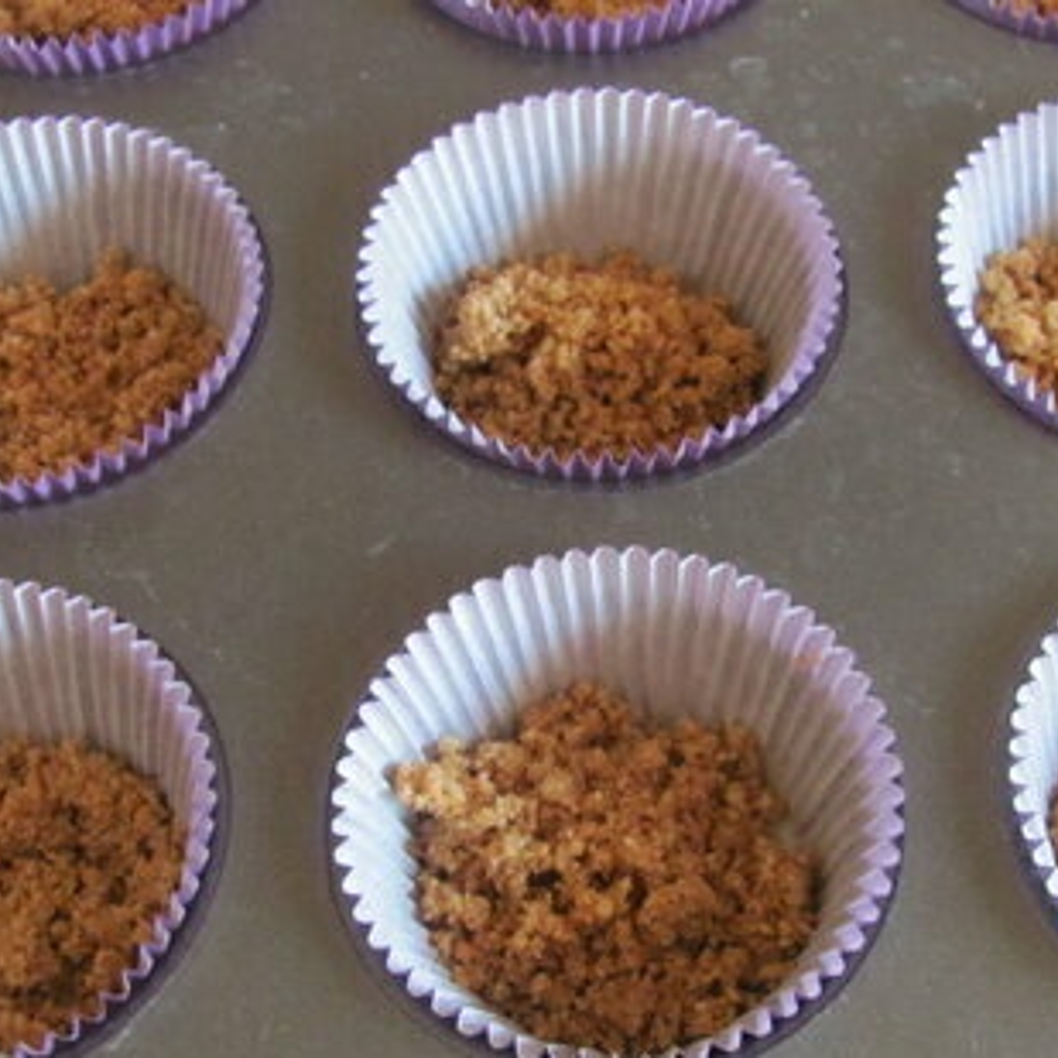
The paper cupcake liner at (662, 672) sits 36.8 cm from the camera.
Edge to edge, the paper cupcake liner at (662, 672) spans 6.8 cm.
